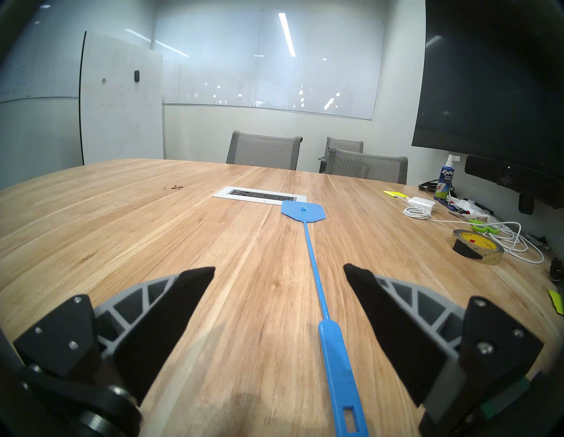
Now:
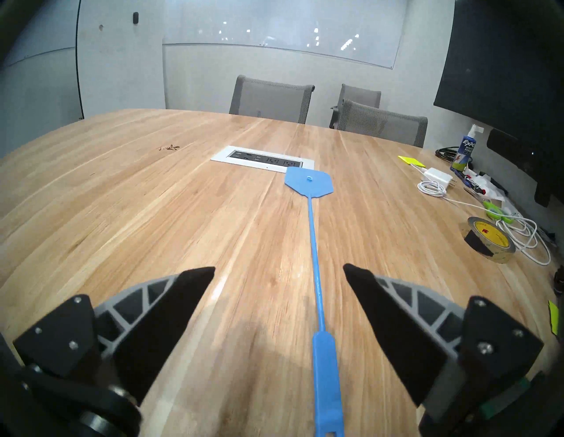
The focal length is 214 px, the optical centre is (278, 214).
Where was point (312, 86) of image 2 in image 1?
[300, 138]
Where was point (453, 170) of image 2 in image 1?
[436, 199]
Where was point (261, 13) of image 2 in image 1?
[252, 77]
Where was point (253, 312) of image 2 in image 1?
[259, 308]
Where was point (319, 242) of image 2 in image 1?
[316, 254]
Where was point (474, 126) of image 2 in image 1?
[450, 156]
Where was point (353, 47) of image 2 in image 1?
[336, 105]
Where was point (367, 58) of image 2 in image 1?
[348, 112]
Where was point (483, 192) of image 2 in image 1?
[467, 213]
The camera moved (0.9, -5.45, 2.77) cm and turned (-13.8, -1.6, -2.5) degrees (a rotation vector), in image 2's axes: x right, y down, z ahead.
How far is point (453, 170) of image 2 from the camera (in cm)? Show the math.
Same point in image 1: (436, 199)
Lens distortion: too large to triangulate
Estimated depth ≈ 72.9 cm
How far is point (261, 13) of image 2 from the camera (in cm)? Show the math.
Same point in image 1: (252, 77)
Lens distortion: too large to triangulate
Estimated depth ≈ 205.0 cm
